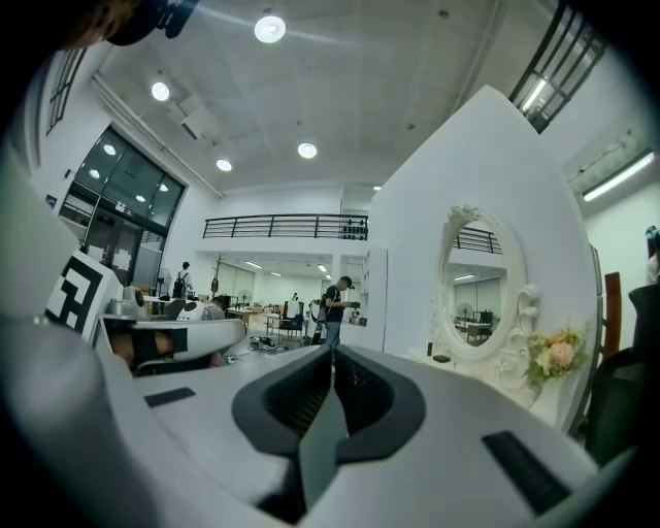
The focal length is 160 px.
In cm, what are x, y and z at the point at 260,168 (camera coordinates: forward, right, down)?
(413.0, -222.3, -305.0)

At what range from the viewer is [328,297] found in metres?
2.10

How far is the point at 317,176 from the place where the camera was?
4.28m

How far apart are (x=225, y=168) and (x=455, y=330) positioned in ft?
18.95

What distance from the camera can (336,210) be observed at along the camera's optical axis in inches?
166.55

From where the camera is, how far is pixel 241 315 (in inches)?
150.15

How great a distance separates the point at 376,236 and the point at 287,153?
3476 millimetres

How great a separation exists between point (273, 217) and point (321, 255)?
180.5 cm

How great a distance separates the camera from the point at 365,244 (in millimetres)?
3761

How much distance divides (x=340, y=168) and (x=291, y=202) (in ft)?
5.77

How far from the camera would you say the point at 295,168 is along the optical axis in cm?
411.9

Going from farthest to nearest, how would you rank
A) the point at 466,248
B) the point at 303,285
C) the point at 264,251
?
the point at 303,285 > the point at 264,251 > the point at 466,248

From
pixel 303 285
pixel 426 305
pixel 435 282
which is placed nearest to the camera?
pixel 435 282

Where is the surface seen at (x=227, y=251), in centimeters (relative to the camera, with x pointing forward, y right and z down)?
(427.3, -322.2, -48.4)

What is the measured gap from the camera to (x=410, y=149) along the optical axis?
3391mm

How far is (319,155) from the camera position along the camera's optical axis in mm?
3759

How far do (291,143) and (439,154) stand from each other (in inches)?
163.45

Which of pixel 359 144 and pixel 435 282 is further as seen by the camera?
pixel 359 144

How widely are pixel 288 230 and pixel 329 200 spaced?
1.47 metres

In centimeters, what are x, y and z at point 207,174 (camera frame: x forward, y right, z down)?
(414.8, -436.2, -323.5)

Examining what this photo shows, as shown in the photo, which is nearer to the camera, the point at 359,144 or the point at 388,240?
the point at 388,240

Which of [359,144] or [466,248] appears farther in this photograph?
[359,144]

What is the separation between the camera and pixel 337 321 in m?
2.13
